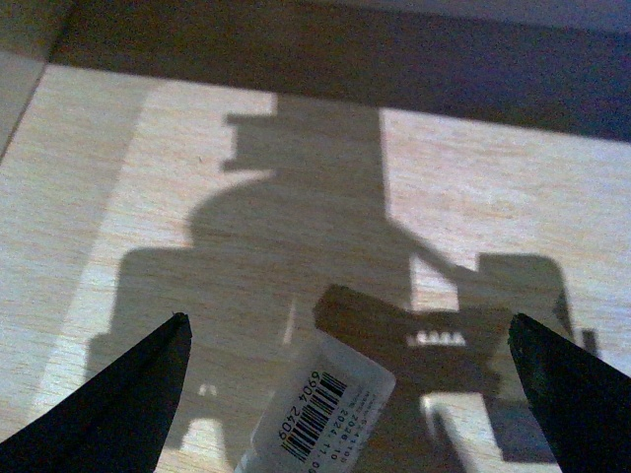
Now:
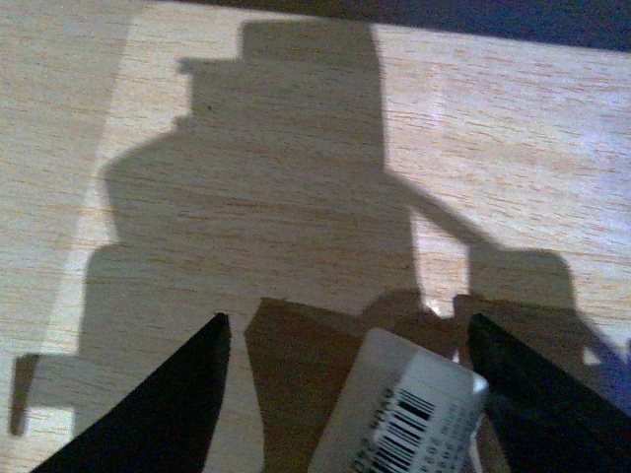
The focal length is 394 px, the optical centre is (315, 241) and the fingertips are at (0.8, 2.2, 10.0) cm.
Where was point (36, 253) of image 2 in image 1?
[60, 266]
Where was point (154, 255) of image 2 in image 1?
[148, 271]
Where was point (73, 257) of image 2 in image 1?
[87, 270]
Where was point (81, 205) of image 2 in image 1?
[98, 231]
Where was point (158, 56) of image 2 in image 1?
[165, 120]
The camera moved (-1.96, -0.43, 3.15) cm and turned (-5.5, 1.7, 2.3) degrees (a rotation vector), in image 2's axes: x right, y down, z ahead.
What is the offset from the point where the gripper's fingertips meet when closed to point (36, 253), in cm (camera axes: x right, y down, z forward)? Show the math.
Match in image 1: (60, 266)
Lens distortion: small
Without the rotation = (60, 266) rotated by (5.5, -1.7, -2.3) degrees = (44, 239)
Parallax in y = 239 - 253 = -14 px
Pixels from centre = 239 - 241 = -2 px
Depth = (focal length · move down - pixels from centre · move ahead) / parallax = (394 · (-0.43) - (-2) · 3.15) / (-14) = (-169.42 - (-6.3)) / (-14) = -163.12 / (-14) = 11.7 cm
Right of the camera = (x - centre x) · depth / focal length = (36 - 315) · 11.7 / 394 = -8.3 cm
Down from the camera = (y - centre y) · depth / focal length = (253 - 241) · 11.7 / 394 = 0.4 cm
From the fingertips = (right, down, depth) - fingertips = (-8.3, 0.4, 11.7) - (0.8, 2.2, 10.0) = (-9.1, -1.8, 1.7) cm
Between the fingers? no
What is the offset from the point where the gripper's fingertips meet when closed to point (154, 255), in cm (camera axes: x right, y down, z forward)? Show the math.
Match in image 1: (148, 271)
Lens distortion: small
Without the rotation = (148, 271) rotated by (5.5, -1.7, -2.3) degrees = (135, 240)
Parallax in x = 135 - 154 = -19 px
Pixels from centre = 135 - 315 = -180 px
Depth = (focal length · move right - pixels from centre · move ahead) / parallax = (394 · (-1.96) - (-180) · 3.15) / (-19) = (-772.24 - (-567)) / (-19) = -205.24 / (-19) = 10.8 cm
Right of the camera = (x - centre x) · depth / focal length = (154 - 315) · 10.8 / 394 = -4.4 cm
Down from the camera = (y - centre y) · depth / focal length = (255 - 241) · 10.8 / 394 = 0.4 cm
From the fingertips = (right, down, depth) - fingertips = (-4.4, 0.4, 10.8) - (0.8, 2.2, 10.0) = (-5.2, -1.8, 0.8) cm
Between the fingers? no
